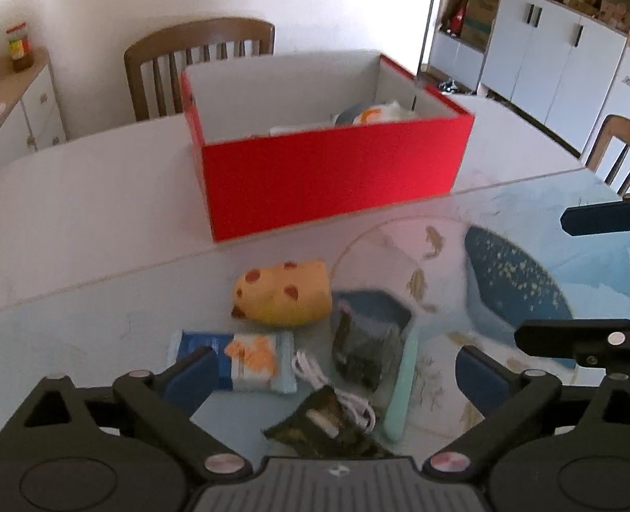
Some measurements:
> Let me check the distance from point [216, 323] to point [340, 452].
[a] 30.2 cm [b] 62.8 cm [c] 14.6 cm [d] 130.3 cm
[c]
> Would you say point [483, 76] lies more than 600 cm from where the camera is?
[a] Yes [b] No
[b]
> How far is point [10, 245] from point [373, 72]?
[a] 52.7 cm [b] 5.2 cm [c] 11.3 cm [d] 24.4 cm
[a]
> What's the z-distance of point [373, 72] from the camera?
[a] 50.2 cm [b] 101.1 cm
[a]
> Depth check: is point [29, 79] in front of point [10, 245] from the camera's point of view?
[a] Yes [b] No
[b]
